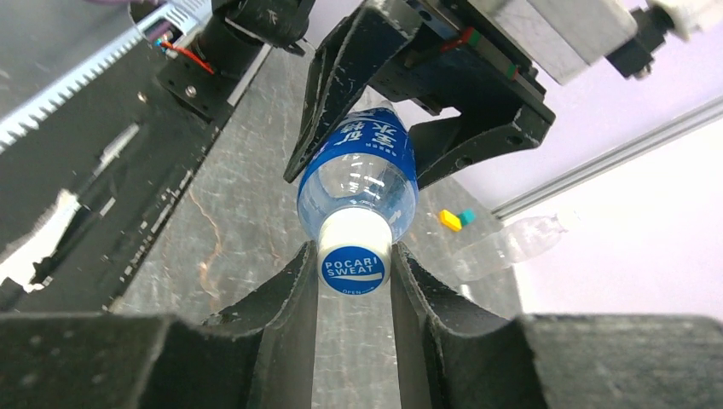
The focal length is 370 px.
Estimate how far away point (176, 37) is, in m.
0.436
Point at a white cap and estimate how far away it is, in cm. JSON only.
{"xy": [355, 234], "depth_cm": 13.6}
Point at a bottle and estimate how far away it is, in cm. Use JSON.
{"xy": [357, 198], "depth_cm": 15.7}
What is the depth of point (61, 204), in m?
0.269
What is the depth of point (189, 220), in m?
0.339
